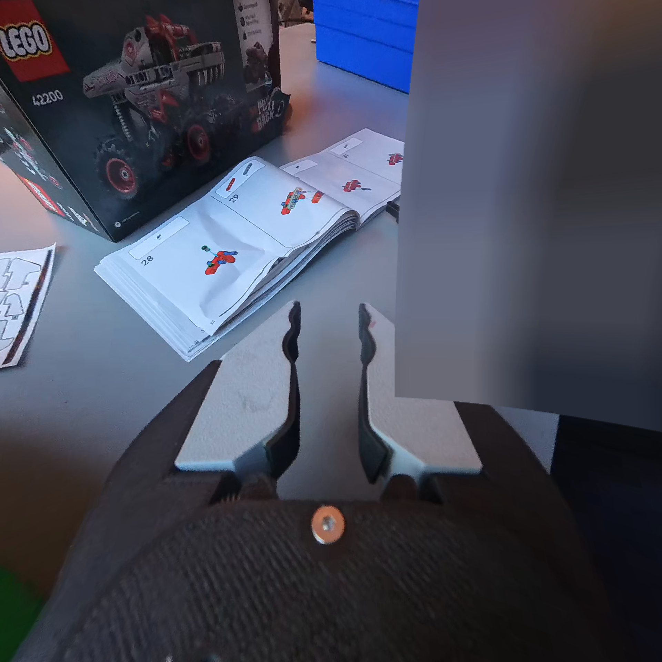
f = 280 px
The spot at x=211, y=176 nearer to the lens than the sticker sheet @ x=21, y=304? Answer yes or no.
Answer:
no
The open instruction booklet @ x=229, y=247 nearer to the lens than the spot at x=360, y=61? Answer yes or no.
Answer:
yes
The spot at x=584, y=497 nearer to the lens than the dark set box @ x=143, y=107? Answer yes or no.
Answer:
yes
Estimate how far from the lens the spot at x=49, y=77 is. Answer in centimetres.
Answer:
16.7 centimetres
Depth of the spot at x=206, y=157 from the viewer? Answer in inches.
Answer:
11.3 inches
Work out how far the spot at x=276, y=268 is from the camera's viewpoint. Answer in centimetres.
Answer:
22.0 centimetres
